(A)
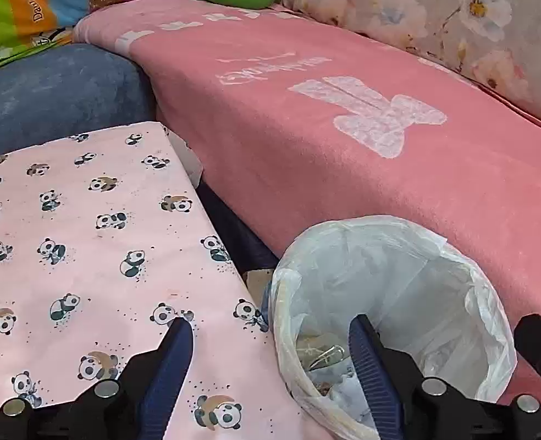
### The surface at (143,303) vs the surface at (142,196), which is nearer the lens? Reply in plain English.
Weighing the surface at (143,303) against the surface at (142,196) for camera distance, the nearer is the surface at (143,303).

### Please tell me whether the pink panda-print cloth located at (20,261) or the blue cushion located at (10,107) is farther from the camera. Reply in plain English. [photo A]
When the pink panda-print cloth located at (20,261) and the blue cushion located at (10,107) are compared by camera distance, the farther is the blue cushion.

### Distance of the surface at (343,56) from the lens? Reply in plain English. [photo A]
The estimated depth of the surface at (343,56) from the camera is 72.8 cm.

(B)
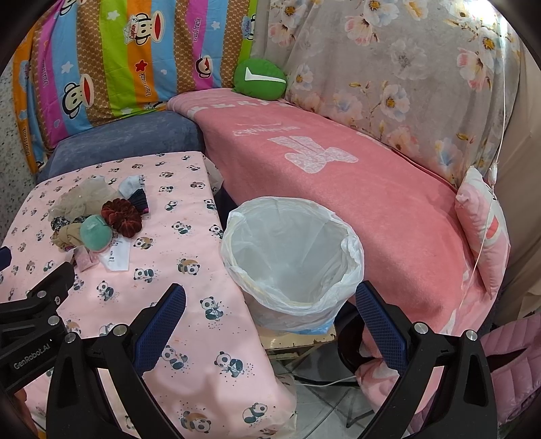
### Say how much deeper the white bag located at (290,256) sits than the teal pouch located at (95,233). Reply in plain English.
From the camera, the white bag located at (290,256) is more distant than the teal pouch located at (95,233) by 28.4 cm.

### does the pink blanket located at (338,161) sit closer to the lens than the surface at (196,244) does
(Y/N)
N.

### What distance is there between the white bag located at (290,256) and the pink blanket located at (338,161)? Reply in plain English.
Between the white bag located at (290,256) and the pink blanket located at (338,161), the distance is 32.8 cm.

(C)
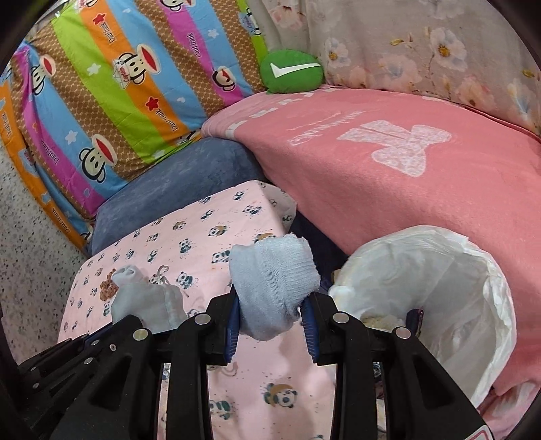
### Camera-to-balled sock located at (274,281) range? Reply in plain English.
The balled sock located at (274,281) is at a depth of 9.3 cm.

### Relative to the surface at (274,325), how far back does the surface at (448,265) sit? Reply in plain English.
The front-to-back separation from the surface at (274,325) back to the surface at (448,265) is 13.4 cm.

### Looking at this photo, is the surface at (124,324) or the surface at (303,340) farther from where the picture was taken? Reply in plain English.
Comparing how far the surface at (124,324) and the surface at (303,340) are from the camera, the farther is the surface at (303,340).

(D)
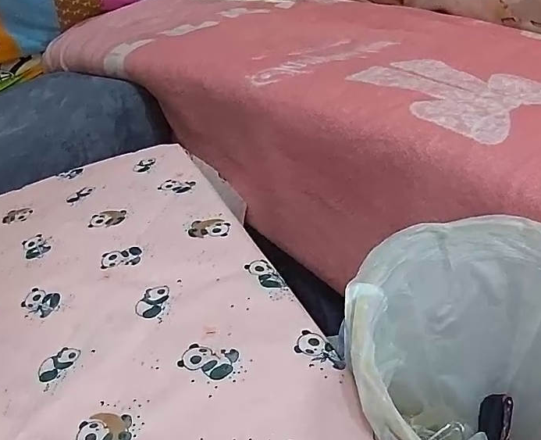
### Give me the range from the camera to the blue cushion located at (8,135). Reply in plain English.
From the viewpoint of this photo, the blue cushion located at (8,135) is 72.2 cm away.

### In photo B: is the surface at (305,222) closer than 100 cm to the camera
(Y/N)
Y.

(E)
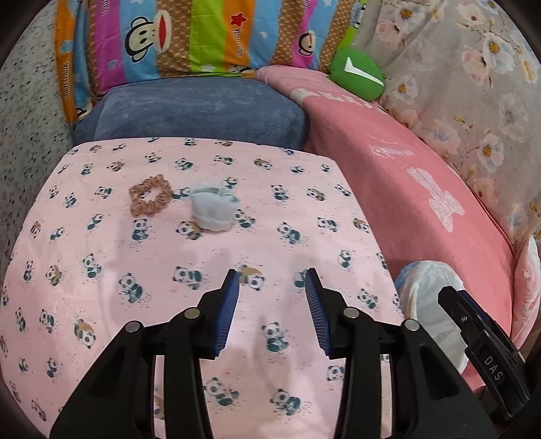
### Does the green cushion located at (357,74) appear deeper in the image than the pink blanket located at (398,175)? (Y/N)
Y.

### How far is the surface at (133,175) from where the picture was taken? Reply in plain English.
Looking through the camera, the surface at (133,175) is about 30.0 cm away.

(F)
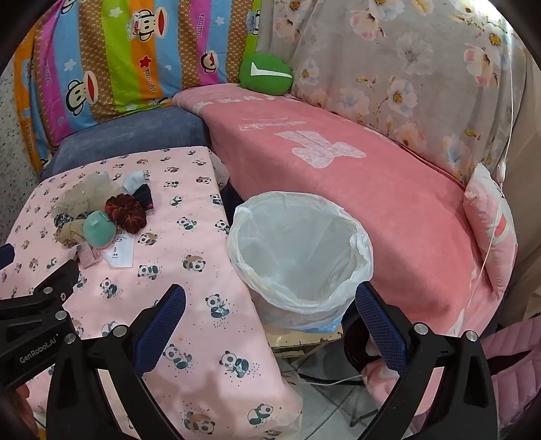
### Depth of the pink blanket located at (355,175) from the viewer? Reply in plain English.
From the viewpoint of this photo, the pink blanket located at (355,175) is 50.7 cm away.

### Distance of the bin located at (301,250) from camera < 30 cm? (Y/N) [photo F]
N.

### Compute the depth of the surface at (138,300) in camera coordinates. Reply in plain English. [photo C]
The surface at (138,300) sits 14.0 cm from the camera.

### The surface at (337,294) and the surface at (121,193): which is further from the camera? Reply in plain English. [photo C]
Comparing the surface at (121,193) and the surface at (337,294), the more distant object is the surface at (121,193).

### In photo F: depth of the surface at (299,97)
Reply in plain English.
The depth at the surface at (299,97) is 115.0 cm.

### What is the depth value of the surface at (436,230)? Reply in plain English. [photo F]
The surface at (436,230) lies at roughly 40.2 cm from the camera.

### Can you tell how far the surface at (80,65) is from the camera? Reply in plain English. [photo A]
In camera coordinates, the surface at (80,65) has a depth of 68.7 cm.

